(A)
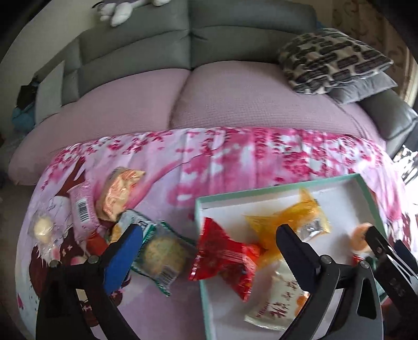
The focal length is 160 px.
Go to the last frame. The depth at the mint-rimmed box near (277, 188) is 196 mm.
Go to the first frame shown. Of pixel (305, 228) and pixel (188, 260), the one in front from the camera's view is pixel (305, 228).
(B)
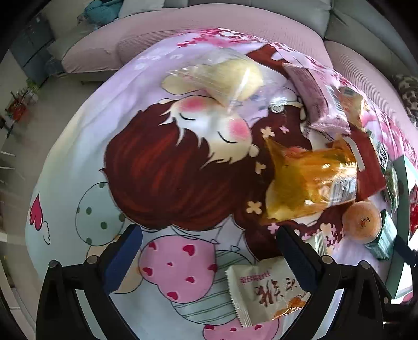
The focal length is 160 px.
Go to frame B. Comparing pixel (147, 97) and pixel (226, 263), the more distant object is pixel (147, 97).
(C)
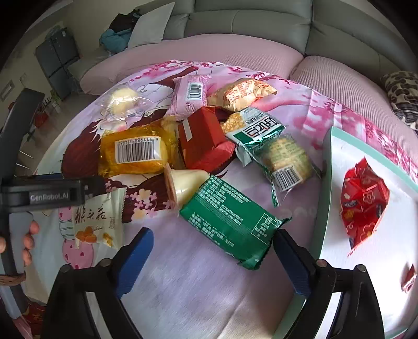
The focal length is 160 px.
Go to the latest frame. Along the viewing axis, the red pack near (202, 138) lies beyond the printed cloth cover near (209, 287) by 32 mm.
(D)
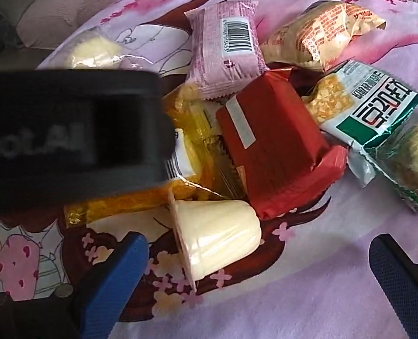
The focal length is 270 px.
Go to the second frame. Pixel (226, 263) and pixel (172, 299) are 44 mm apart.
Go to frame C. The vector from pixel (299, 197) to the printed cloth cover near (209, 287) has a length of 116 mm.
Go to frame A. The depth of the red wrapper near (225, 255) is 132 mm.
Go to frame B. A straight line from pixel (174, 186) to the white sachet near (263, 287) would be 96 mm long.
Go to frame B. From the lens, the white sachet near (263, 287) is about 90 mm away.
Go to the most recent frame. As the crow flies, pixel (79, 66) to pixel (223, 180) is 143 mm.
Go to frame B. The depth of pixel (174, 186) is 107 mm.
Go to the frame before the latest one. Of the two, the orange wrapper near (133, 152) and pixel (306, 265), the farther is the orange wrapper near (133, 152).
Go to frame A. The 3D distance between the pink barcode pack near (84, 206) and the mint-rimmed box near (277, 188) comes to 283 mm.
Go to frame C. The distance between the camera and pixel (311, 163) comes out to 140 mm.
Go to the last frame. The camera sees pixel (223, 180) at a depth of 139 mm.
